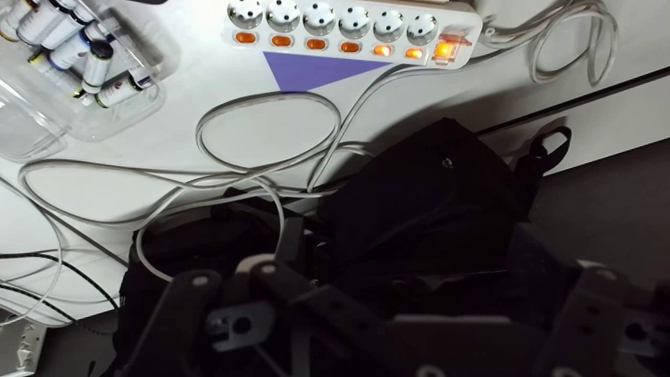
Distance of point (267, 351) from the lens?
11.2cm
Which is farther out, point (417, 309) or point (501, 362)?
point (417, 309)
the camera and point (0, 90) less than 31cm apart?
no
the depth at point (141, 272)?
69.3cm
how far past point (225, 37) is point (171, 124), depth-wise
12.0cm
